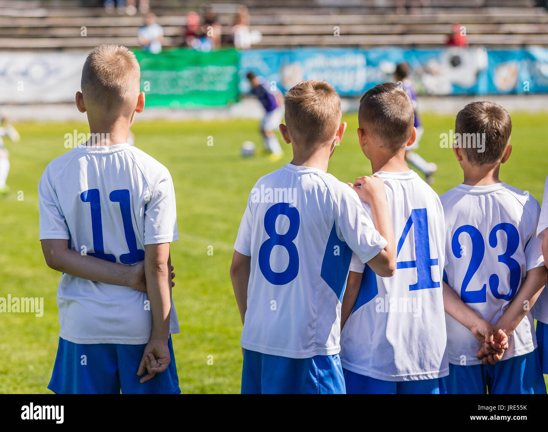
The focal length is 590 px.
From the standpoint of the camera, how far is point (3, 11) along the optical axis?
25969 millimetres

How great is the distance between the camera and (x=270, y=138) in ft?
48.4

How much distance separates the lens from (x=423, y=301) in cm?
270

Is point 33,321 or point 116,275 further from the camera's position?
point 33,321

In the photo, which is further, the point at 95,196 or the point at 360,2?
the point at 360,2

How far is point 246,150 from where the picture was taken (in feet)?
47.6

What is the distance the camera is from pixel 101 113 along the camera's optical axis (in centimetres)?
266

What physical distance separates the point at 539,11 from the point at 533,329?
3162cm

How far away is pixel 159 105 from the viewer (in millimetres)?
20219

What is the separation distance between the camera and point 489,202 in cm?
293

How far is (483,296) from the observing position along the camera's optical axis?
291cm

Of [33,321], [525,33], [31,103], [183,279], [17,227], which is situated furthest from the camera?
[525,33]

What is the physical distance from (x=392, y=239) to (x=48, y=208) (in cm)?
154

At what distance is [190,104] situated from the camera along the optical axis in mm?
20266

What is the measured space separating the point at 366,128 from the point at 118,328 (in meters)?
1.47

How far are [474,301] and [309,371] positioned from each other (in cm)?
93

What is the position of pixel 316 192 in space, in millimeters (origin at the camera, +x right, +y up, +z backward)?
(186, 101, -2586)

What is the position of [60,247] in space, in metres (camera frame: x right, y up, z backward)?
(-0.96, -0.14, -2.67)

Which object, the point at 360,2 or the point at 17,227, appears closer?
the point at 17,227

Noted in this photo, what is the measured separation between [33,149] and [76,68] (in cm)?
549

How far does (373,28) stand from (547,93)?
7.85m

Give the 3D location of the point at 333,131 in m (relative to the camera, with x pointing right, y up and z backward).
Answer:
(0.27, 0.38, -2.69)

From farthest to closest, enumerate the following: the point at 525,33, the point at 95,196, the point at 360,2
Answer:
the point at 360,2 > the point at 525,33 > the point at 95,196
